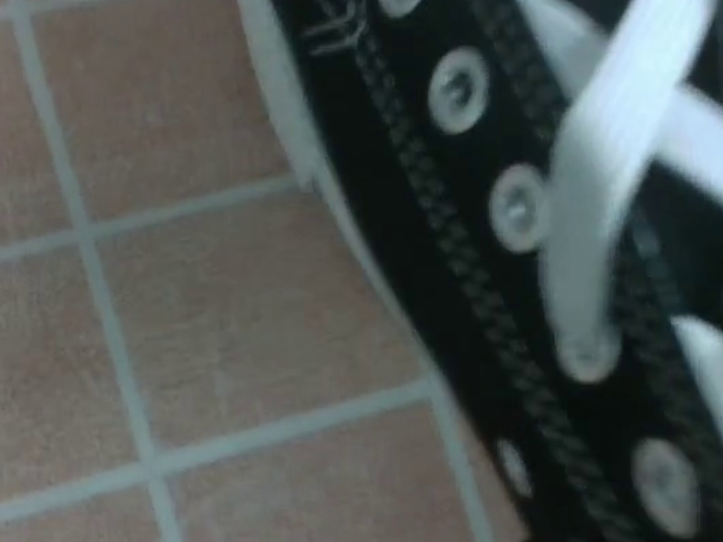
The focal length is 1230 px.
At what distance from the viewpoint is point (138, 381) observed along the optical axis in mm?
200

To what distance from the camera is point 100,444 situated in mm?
198

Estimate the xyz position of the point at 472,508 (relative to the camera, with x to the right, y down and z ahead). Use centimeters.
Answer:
(1.8, 3.9, 19.9)

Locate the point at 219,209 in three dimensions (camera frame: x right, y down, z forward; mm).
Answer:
(-24, -10, 207)

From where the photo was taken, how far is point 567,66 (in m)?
0.125

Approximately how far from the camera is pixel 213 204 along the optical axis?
0.207 meters

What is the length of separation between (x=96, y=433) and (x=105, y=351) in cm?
1.3

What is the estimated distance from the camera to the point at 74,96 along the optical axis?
0.210 metres

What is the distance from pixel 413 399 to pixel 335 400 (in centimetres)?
1.3

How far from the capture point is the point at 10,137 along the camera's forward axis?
20.7 cm

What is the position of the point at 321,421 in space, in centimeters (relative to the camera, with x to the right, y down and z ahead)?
(-0.6, 2.5, 20.1)

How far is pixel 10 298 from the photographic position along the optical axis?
202 mm

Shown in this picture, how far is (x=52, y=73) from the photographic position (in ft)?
0.689

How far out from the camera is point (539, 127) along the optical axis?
0.408ft

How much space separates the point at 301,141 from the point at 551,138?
0.295 ft
